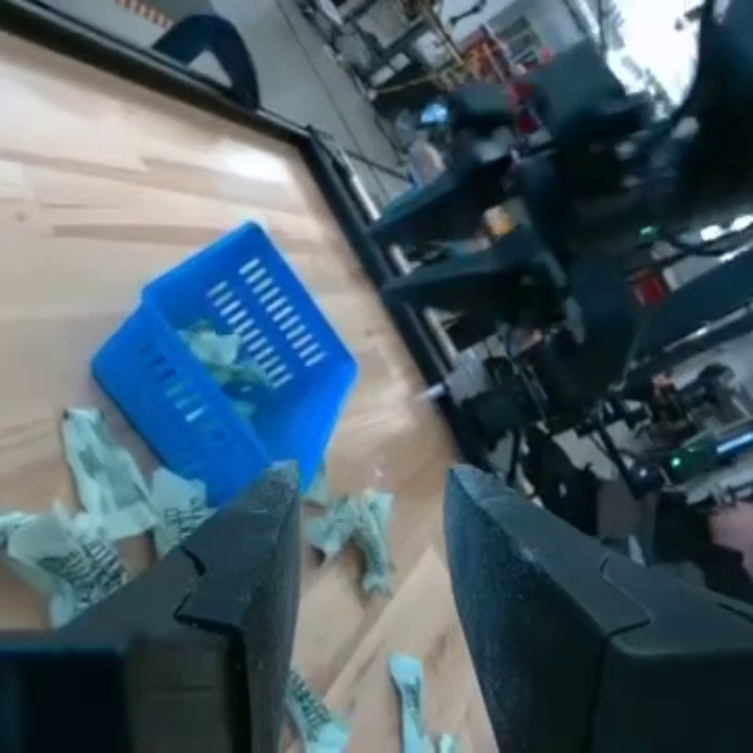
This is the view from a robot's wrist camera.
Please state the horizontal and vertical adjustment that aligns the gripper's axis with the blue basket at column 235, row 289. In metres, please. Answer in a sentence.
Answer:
To center the blue basket at column 235, row 289 on the tool axis, the gripper moves 0.064 m to the left and 0.034 m down.
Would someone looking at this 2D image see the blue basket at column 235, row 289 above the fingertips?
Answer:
Yes.
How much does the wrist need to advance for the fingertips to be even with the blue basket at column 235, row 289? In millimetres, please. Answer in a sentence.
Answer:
The axial distance from the jaws to the blue basket at column 235, row 289 is 316 mm.
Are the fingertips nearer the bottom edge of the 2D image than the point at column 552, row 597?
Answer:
No.
